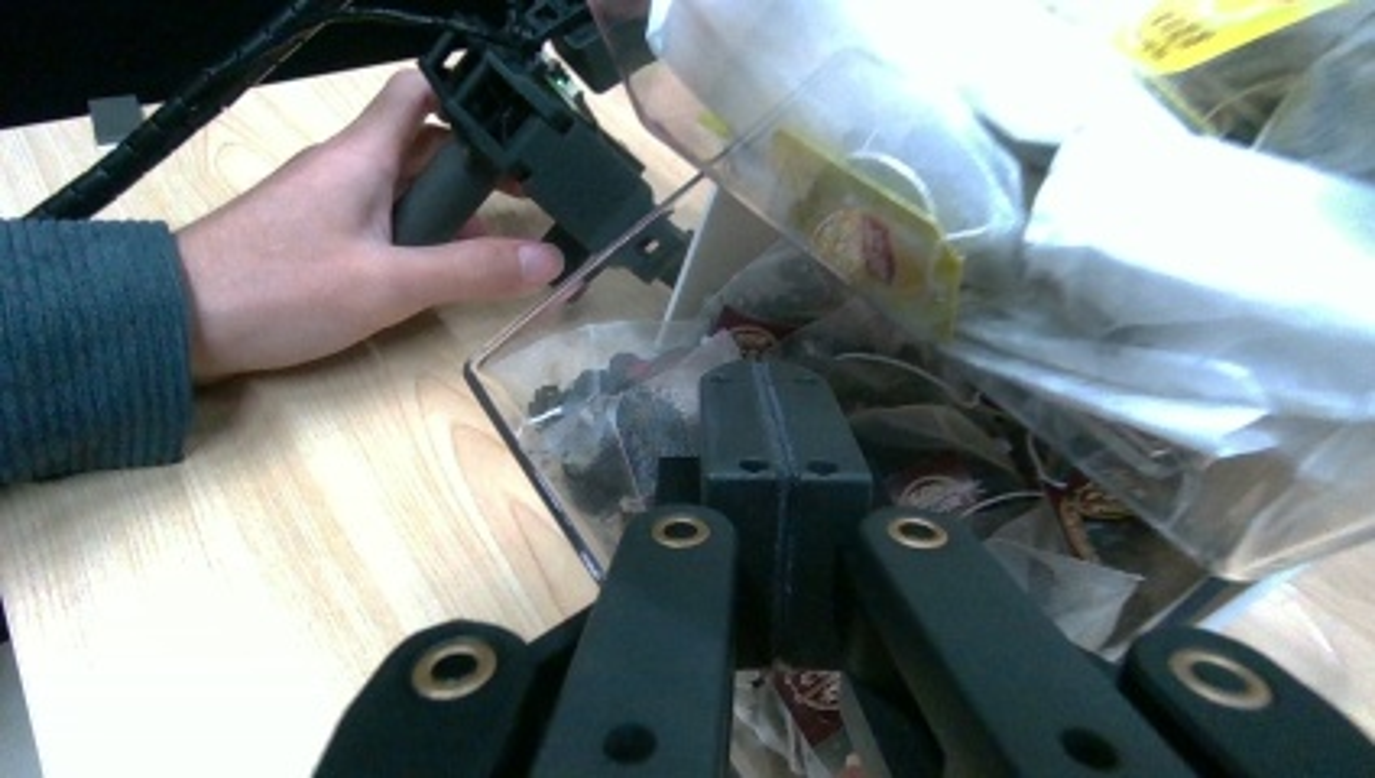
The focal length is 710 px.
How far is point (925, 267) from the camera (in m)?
0.088
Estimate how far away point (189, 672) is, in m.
0.182
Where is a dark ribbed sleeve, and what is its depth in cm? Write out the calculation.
Pixel: (92, 293)
Endpoints: (95, 222), (95, 468)
Apparent span = 468 - 222 = 246 px
Physical span: about 7.3 cm
Distance = focal length * physical span / apparent span = 710 * 7.3 / 246 = 21.1 cm
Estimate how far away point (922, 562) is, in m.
0.068
